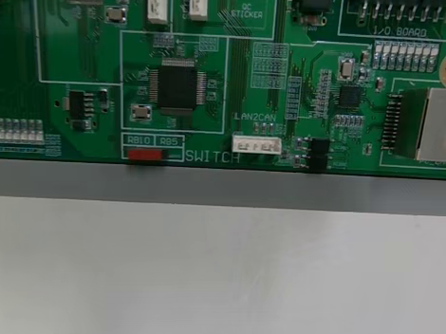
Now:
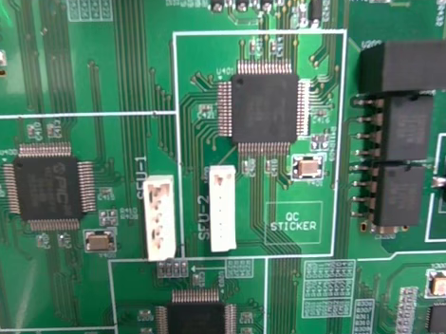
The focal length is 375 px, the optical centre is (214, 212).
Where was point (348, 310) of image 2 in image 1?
[283, 84]
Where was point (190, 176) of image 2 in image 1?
out of view
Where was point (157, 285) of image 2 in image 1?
[153, 52]
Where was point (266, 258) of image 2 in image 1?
[227, 37]
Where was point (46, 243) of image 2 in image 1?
[78, 14]
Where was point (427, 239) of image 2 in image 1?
[339, 33]
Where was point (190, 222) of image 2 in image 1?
[177, 5]
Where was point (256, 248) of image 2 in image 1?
[221, 28]
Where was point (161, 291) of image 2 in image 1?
[155, 57]
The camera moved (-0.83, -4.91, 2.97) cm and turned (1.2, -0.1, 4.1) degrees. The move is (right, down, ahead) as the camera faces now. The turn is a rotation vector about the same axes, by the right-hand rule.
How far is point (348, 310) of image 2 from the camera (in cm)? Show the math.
Same point in image 1: (283, 84)
Lens distortion: small
Corrected for the turn = (283, 84) rotated by (-1.2, 0.1, -4.1) degrees = (274, 88)
Parallax in y = 88 - 310 = -222 px
Pixels from centre = 88 - 212 = -124 px
Depth = (focal length × move down - pixels from centre × move ahead) / parallax = (375 × (-4.91) - (-124) × 2.97) / (-222) = (-1841.25 - (-368.28)) / (-222) = -1472.97 / (-222) = 6.6 cm
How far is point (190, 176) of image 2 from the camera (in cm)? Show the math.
Same point in image 1: out of view, so can't triangulate
Depth ≈ 5.9 cm
